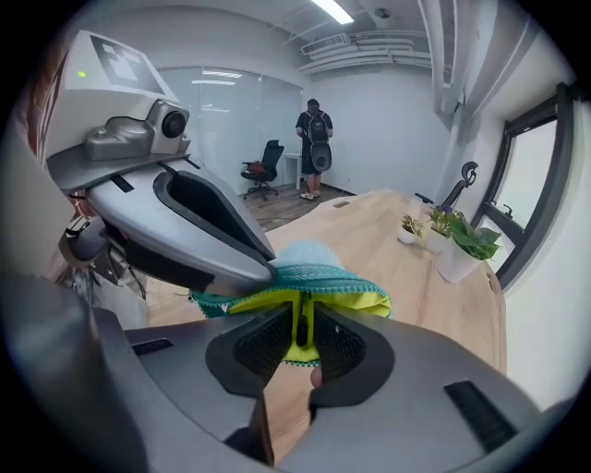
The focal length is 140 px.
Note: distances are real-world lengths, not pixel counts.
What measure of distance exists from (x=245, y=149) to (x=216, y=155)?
1.905 feet

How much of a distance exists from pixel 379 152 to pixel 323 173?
1.428m

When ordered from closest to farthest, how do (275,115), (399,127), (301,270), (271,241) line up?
(301,270)
(271,241)
(399,127)
(275,115)

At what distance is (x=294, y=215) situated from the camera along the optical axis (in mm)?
2101

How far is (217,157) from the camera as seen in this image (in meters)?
2.110

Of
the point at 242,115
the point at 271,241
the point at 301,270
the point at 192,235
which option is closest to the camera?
the point at 192,235

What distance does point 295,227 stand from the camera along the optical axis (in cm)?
41.0

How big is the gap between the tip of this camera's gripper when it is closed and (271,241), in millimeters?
257

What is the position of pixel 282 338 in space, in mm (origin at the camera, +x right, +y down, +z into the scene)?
(-14, 73, 85)

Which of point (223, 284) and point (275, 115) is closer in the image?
point (223, 284)

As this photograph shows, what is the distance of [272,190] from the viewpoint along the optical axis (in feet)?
9.180

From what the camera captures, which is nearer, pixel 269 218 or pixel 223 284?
pixel 223 284

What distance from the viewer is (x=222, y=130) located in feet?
6.354

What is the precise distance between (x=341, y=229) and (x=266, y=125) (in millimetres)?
3149

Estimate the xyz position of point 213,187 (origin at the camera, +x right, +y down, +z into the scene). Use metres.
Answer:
(-0.064, -0.035, 0.087)

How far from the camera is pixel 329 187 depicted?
335.0 cm

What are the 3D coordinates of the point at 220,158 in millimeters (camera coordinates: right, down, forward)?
(-1501, -1413, 2149)

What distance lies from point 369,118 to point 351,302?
10.382ft

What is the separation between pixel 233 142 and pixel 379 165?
109.37 inches

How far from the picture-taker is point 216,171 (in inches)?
86.95

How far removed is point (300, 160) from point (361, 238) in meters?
2.884

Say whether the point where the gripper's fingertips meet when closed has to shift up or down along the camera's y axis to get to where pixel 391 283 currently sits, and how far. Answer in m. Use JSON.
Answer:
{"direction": "down", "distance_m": 0.048}

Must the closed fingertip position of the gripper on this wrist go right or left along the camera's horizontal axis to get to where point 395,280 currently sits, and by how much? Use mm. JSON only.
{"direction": "right", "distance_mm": 211}

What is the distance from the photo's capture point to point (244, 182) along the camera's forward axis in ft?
8.809

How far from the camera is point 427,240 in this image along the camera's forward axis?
1.146 ft

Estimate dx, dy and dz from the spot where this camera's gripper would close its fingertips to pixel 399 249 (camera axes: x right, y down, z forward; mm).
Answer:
(286, -11, 245)
